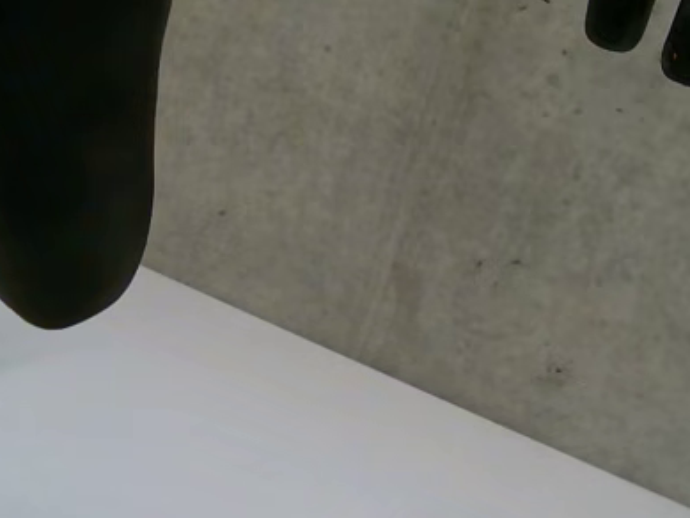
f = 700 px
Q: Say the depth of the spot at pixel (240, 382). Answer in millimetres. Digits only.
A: 663
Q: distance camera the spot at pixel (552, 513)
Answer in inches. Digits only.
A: 23.0
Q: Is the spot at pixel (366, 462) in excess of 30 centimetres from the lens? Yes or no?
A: yes
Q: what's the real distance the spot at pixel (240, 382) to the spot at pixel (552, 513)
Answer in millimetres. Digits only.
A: 299
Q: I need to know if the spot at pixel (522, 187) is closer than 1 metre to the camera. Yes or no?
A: yes
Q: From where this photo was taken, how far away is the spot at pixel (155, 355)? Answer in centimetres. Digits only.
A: 66.9
